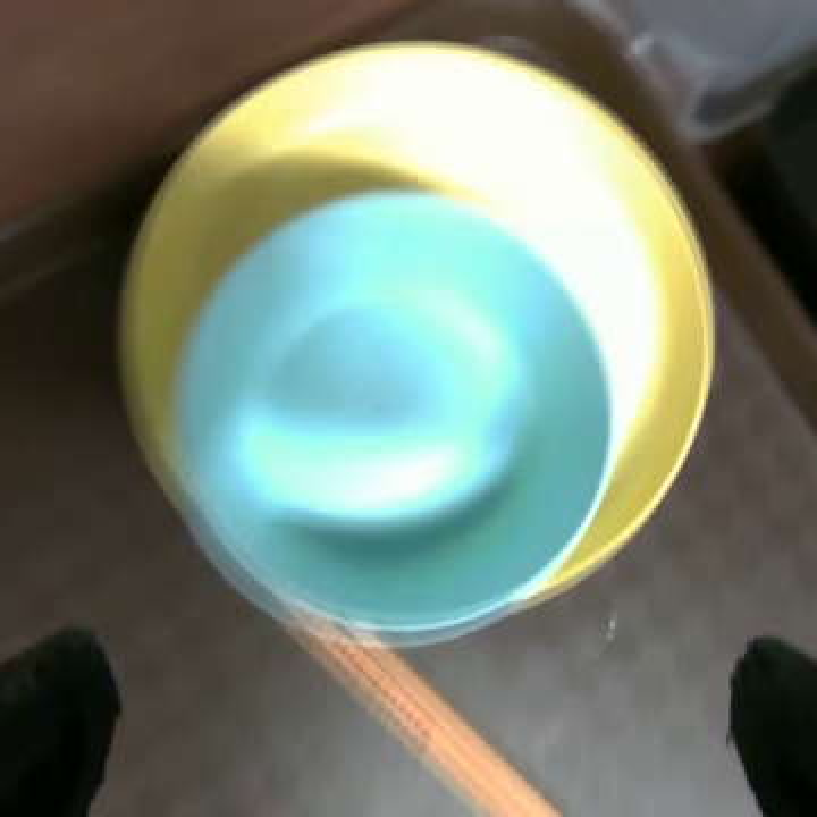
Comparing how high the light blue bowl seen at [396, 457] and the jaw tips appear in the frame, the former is higher.
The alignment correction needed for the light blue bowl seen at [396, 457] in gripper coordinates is 0.9 centimetres left and 4.9 centimetres down.
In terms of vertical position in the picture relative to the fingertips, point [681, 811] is further down.
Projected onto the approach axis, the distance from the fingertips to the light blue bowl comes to 14.2 centimetres.
